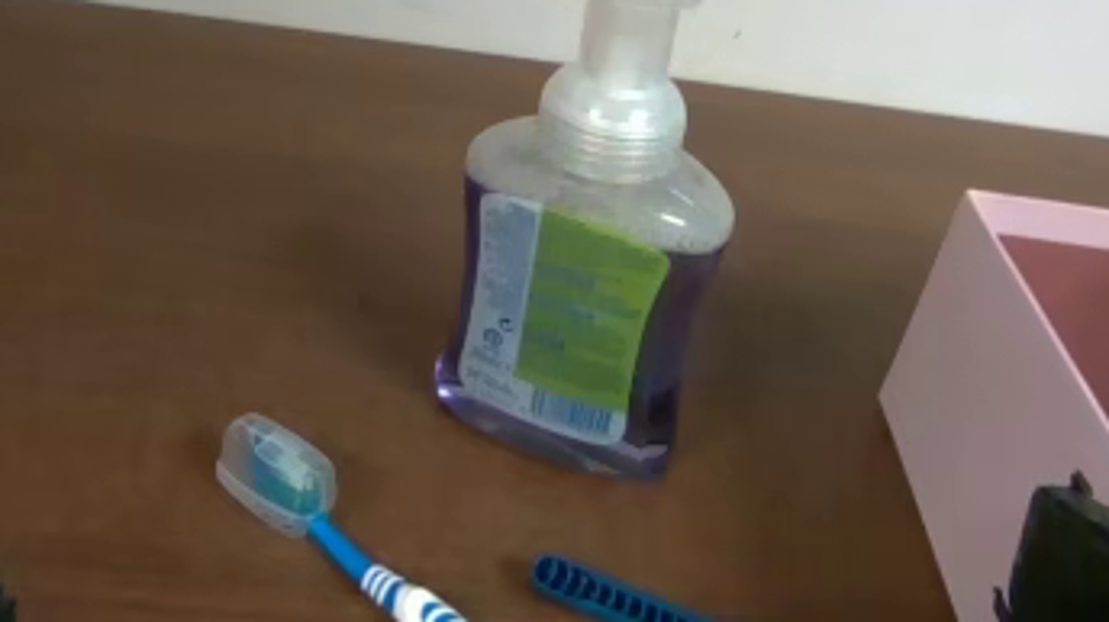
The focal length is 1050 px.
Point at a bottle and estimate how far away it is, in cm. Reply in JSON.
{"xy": [594, 207], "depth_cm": 29.2}
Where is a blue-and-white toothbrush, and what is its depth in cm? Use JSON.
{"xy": [272, 465], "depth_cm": 30.1}
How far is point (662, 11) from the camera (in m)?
0.283
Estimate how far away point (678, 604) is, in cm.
30.2
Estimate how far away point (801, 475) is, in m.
0.354
